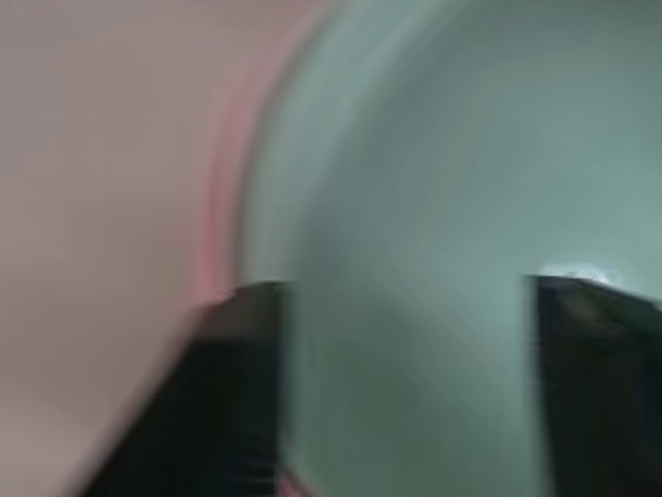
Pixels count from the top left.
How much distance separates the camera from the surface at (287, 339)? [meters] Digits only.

0.088

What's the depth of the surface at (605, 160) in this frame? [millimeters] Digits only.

150

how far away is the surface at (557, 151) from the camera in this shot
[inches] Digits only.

5.7

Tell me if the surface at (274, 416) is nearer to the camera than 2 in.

no

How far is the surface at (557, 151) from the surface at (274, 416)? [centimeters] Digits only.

8.7

